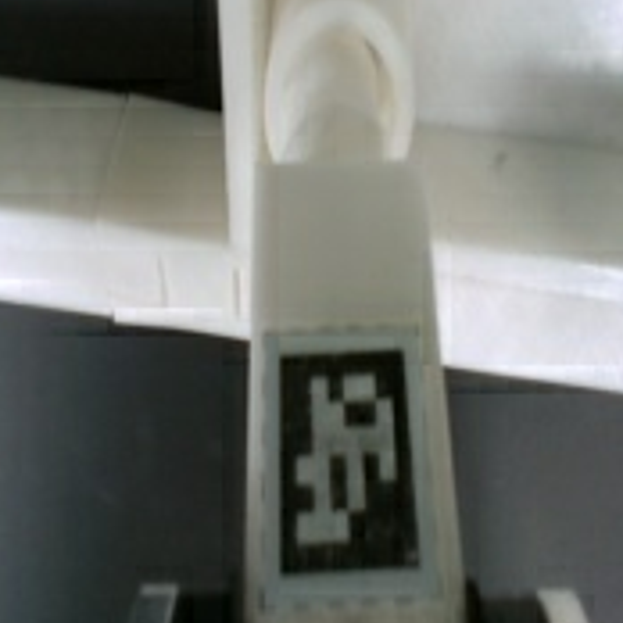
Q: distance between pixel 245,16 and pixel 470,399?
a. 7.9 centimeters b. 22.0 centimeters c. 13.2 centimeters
c
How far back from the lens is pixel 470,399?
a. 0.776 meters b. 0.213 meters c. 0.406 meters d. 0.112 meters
b
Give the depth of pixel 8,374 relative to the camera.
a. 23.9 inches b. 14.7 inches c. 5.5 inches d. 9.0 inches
d
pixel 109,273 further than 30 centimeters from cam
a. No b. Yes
a
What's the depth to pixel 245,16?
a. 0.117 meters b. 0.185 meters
a
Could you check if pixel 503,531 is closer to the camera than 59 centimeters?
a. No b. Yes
b
